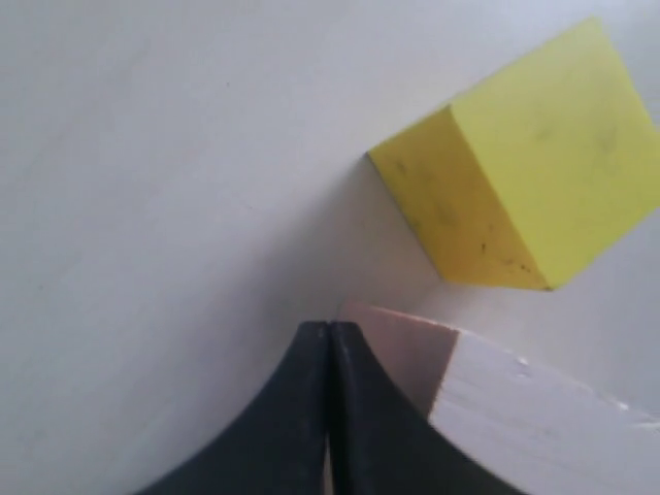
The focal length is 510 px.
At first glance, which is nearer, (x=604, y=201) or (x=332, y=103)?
(x=604, y=201)

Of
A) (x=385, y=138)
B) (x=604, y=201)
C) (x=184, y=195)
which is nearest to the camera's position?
(x=604, y=201)

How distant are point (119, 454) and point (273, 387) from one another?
10.5 centimetres

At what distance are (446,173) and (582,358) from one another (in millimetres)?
119

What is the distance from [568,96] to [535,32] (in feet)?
0.287

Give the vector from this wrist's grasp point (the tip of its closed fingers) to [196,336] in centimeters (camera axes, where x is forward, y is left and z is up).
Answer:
(5.1, 4.6, -0.6)

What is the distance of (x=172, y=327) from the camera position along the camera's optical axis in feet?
0.554

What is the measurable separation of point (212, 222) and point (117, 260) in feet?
0.107

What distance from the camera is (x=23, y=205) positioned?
0.158 m

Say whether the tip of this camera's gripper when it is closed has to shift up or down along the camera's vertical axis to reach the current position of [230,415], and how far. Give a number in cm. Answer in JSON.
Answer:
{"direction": "down", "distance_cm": 3.3}

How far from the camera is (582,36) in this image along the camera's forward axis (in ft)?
0.502

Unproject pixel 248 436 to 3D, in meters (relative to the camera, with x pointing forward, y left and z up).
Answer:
(0.071, 0.011, -0.029)

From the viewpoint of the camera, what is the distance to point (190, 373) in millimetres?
170

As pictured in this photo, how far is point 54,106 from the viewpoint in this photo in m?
0.163

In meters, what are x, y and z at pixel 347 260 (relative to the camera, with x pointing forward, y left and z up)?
(0.189, -0.007, -0.013)

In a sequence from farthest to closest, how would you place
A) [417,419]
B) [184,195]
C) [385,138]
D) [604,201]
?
1. [385,138]
2. [184,195]
3. [604,201]
4. [417,419]

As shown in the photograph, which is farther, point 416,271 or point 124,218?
point 416,271

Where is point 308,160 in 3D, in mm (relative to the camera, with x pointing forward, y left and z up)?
(187, 7, 24)

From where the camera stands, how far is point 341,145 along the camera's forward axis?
0.191 metres

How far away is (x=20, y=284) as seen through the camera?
0.514 feet

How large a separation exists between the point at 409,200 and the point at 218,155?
0.231 ft

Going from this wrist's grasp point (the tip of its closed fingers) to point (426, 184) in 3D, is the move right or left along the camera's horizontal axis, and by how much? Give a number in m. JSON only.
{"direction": "right", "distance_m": 0.031}

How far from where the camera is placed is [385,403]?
82 millimetres

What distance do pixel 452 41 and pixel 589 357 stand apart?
0.145 metres

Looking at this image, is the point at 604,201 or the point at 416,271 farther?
the point at 416,271

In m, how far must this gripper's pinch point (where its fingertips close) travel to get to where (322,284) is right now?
0.066

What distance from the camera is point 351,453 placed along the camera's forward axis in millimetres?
68
